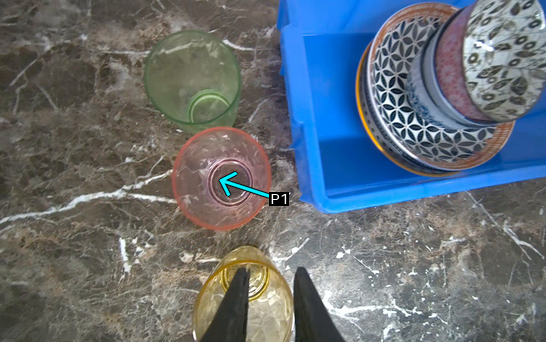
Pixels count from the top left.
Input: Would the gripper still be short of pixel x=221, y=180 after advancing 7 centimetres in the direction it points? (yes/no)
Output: yes
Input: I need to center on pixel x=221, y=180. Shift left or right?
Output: Should be left.
